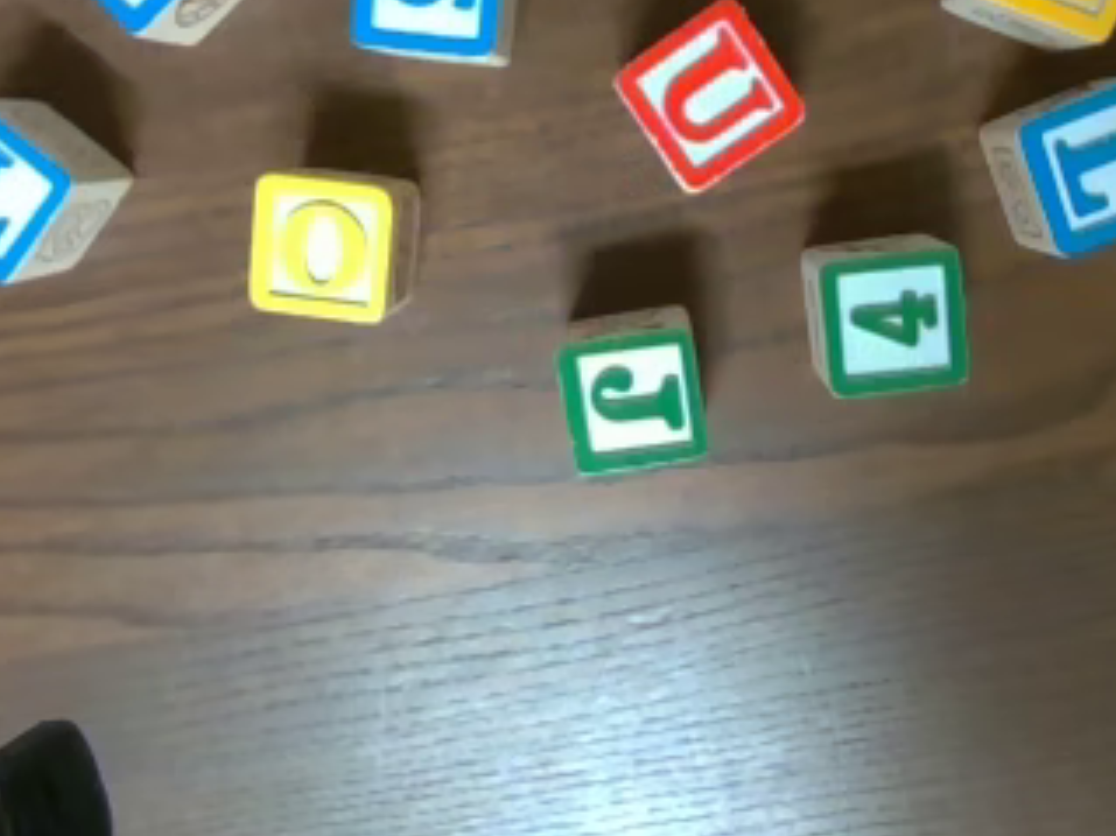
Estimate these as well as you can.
Let me know whether the green-marked cube located at (627, 355) exceeds 4.6 cm in width.
A) No
B) Yes
A
Any idea how wide the red-lettered block located at (711, 99) is?
A) 6 cm
B) 3 cm
C) 12 cm
B
How far is the green-marked cube located at (627, 355) from me, looking through this camera?
A) 36 cm
B) 25 cm
B
What's the camera depth reading for the red-lettered block located at (711, 99)?
A) 24 cm
B) 52 cm
A
